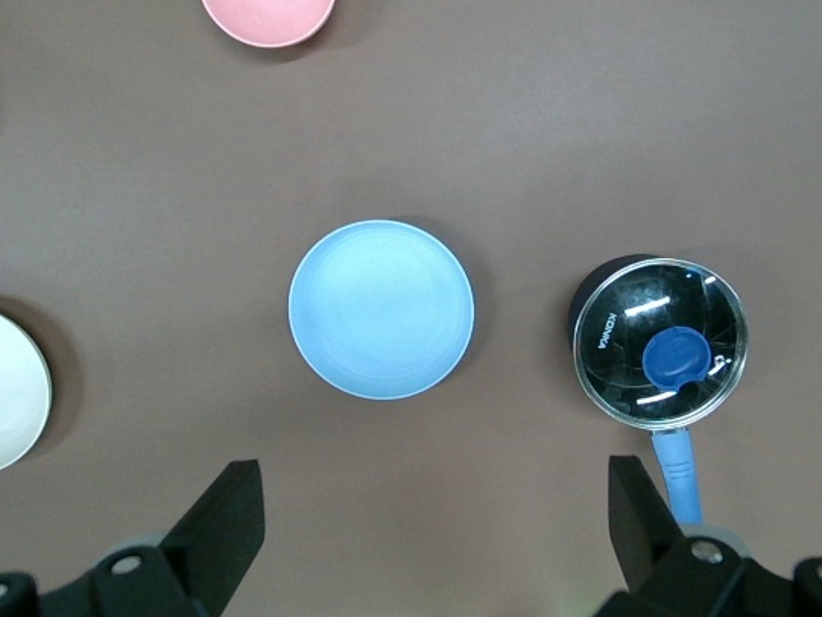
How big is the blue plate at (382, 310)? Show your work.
Real span ≈ 20.1 cm
Edges: (287, 310), (474, 310)
Apparent span = 474 − 287 = 187 px
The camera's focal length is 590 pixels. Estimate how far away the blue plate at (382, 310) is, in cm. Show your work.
Distance from the camera = focal length × real span / apparent span = 590 × 20.1 / 187 = 63.4 cm
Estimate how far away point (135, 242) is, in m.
0.653
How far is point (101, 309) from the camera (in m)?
0.663
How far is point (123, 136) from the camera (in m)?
0.639
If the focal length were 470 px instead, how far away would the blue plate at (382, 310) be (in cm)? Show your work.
Distance from the camera = focal length × real span / apparent span = 470 × 20.1 / 187 = 50.5 cm
